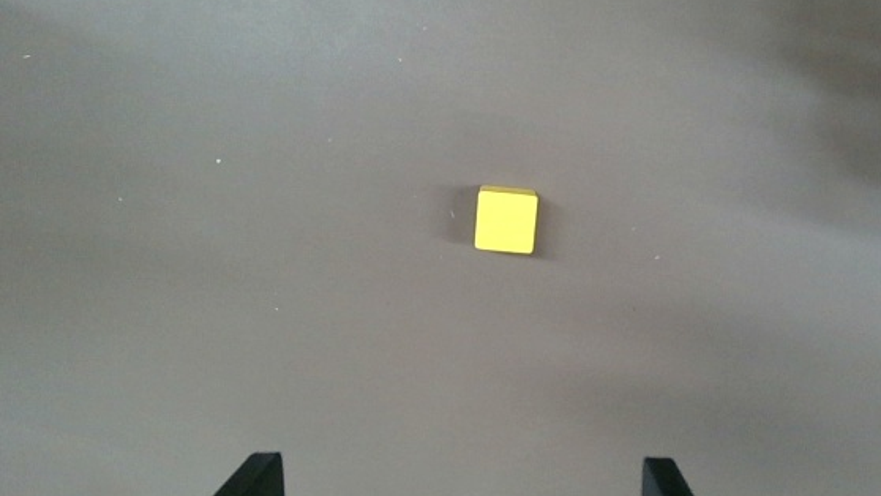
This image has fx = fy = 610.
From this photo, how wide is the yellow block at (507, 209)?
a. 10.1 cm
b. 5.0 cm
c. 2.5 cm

b. 5.0 cm

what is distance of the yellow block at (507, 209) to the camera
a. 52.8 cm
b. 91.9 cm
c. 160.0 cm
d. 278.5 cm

a. 52.8 cm

